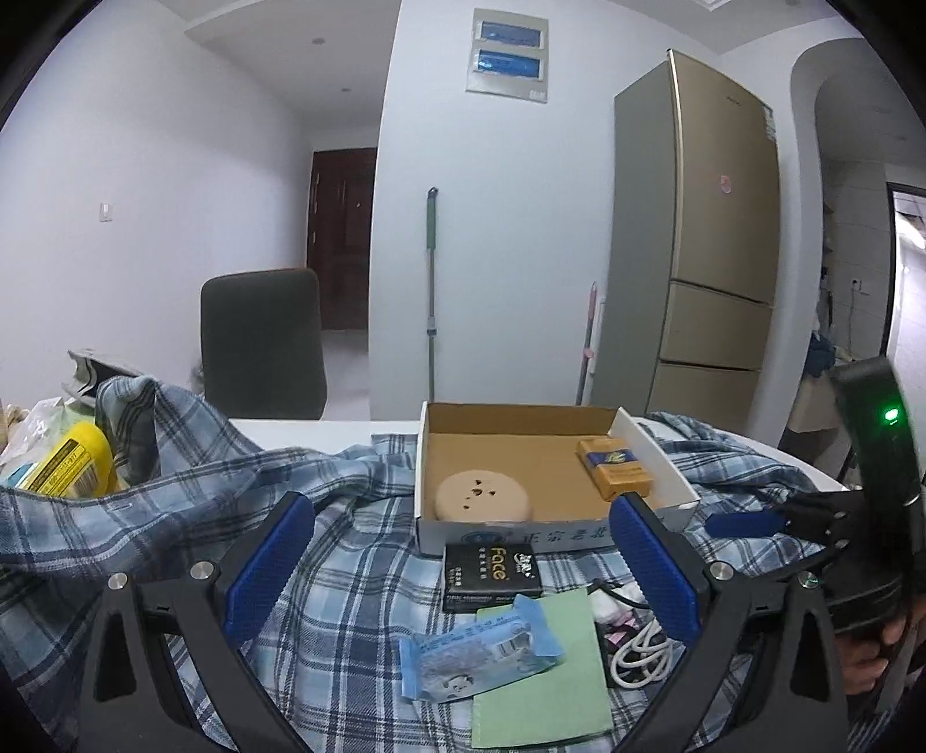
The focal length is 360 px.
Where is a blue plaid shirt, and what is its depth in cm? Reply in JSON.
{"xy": [191, 510], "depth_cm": 16.7}
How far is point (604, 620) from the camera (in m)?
0.167
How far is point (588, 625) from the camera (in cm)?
15.8
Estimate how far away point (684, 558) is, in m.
0.070
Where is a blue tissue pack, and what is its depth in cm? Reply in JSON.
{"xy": [477, 651], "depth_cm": 13.7}
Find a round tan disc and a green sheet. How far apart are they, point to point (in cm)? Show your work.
Round tan disc: pixel (480, 494), depth ≈ 29.5 cm
Green sheet: pixel (544, 672), depth ≈ 14.0 cm
Difference across the image ≈ 6.5 cm
Depth difference = 29.5 - 14.0 = 15.5 cm
Straight-line distance = sqrt(difference across the image^2 + depth difference^2) = sqrt(6.5^2 + 15.5^2) = 16.8 cm
